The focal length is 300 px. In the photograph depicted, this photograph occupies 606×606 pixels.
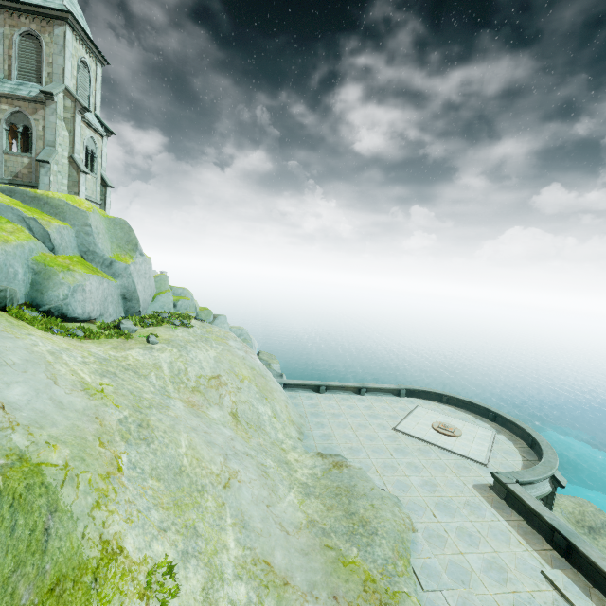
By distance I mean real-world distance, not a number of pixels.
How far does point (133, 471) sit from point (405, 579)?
9.52 meters

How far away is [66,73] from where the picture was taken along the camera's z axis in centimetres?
2308

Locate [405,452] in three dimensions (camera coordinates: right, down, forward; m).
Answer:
(6.26, 9.08, 18.45)

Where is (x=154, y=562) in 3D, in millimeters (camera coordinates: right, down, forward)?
(-3760, 6594, 7688)

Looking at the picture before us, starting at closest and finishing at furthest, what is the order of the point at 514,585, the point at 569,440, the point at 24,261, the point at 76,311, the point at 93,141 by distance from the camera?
1. the point at 514,585
2. the point at 24,261
3. the point at 76,311
4. the point at 93,141
5. the point at 569,440

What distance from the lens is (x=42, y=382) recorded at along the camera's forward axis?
29.6ft

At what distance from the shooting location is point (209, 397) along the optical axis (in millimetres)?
15977

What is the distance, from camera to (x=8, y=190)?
17703mm

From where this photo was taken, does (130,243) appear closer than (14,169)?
Yes

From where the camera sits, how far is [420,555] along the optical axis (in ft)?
37.2

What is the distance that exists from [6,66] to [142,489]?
3167 cm

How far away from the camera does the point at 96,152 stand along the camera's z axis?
87.3ft

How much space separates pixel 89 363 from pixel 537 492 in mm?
22335

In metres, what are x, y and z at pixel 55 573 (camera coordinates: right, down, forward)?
(-5.19, 5.66, 6.35)

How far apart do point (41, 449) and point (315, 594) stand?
8671 mm

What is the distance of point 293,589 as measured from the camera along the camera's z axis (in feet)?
29.7

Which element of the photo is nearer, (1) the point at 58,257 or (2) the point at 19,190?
(1) the point at 58,257

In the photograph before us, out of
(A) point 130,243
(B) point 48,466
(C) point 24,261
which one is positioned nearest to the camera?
(B) point 48,466

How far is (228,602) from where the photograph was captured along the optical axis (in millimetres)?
8141

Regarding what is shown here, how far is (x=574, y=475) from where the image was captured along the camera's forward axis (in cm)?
4169

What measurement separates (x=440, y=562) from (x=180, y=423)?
438 inches

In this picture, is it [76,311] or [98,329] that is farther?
[98,329]

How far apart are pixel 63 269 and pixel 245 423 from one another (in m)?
12.4
